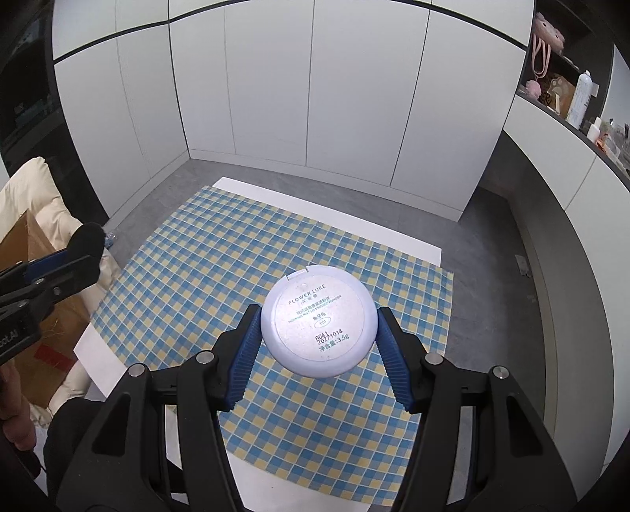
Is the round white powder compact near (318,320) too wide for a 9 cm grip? no
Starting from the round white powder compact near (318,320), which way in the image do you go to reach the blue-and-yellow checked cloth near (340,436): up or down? down
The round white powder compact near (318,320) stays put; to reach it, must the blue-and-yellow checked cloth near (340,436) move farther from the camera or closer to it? closer
